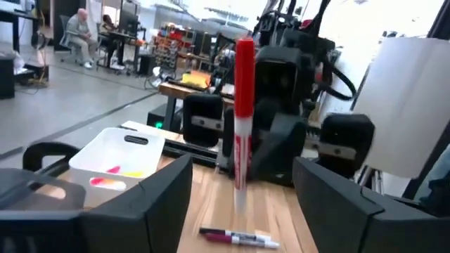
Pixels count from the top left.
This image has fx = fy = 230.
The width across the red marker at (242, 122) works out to 0.011 m.
